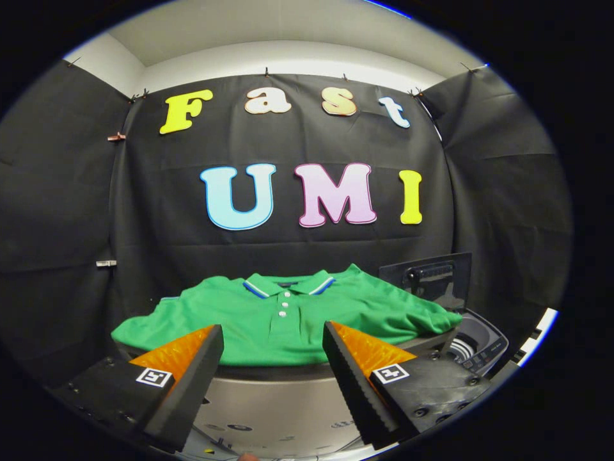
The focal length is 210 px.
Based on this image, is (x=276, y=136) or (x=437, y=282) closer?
(x=437, y=282)

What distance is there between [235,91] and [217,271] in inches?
42.10

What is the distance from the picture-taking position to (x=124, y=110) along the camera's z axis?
654mm

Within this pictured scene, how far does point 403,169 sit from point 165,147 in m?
1.21

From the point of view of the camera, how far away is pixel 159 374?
5.2 centimetres

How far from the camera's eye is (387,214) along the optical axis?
97.4 cm

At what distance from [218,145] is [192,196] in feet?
0.97

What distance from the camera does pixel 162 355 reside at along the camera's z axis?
0.08m

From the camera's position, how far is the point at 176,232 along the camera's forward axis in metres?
0.80

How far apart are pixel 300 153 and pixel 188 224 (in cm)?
61.9

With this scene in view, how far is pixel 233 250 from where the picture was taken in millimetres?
852

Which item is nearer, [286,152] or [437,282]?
[437,282]

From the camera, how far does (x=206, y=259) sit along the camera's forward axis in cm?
83.2

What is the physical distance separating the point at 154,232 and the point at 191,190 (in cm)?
28.9

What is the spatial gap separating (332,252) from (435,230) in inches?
25.18

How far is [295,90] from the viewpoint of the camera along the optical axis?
89.4 cm

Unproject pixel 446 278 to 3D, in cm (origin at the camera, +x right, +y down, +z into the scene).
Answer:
(44.1, 15.7, 52.9)

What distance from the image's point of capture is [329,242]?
926 mm

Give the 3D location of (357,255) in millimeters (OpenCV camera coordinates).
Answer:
(235, 131, 948)

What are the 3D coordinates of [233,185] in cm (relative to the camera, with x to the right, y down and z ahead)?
(-30.9, -22.7, 84.6)
